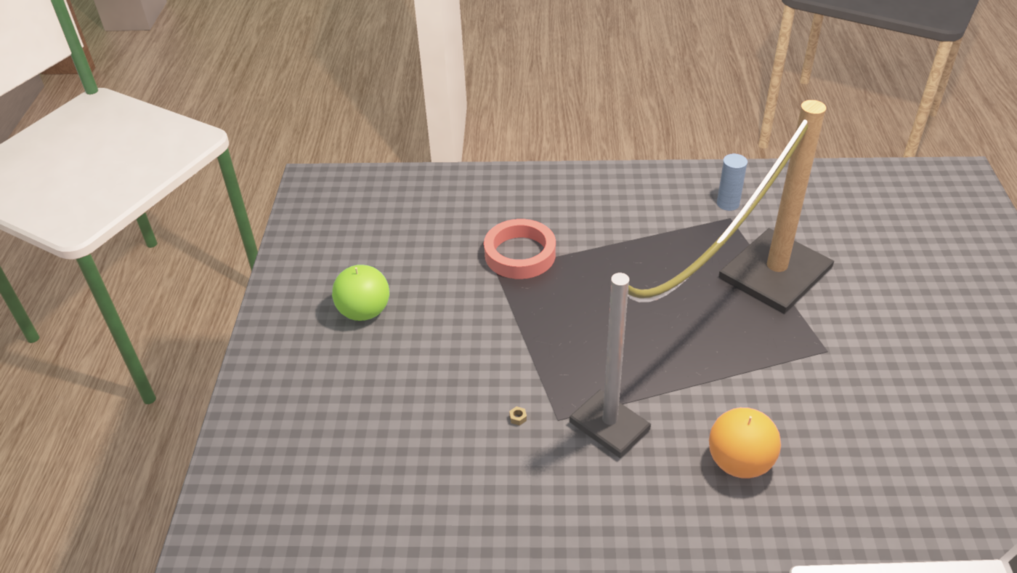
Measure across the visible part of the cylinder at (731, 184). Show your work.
Physical size ≈ 8.7 cm
Endpoints: (727, 210), (736, 154)
Size in the image = √((736 - 727)² + (210 - 154)²) = 57 px
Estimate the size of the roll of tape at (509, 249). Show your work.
Physical size ≈ 10.0 cm
Endpoints: (484, 249), (555, 249)
Size in the image = 555 - 484 = 71 px
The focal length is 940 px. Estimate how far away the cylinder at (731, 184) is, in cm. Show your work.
Depth = focal length × physical size / size in the image = 940 × 8.7 / 57 = 143.5 cm
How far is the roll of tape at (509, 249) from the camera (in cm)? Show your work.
Depth = focal length × physical size / size in the image = 940 × 10.0 / 71 = 132.4 cm
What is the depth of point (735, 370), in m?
1.190
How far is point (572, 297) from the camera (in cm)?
129.3
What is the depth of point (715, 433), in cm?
105.6
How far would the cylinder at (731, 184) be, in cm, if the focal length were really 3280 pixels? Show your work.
Depth = focal length × physical size / size in the image = 3280 × 8.7 / 57 = 500.6 cm
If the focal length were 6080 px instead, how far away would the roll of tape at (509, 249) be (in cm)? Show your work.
Depth = focal length × physical size / size in the image = 6080 × 10.0 / 71 = 856.3 cm
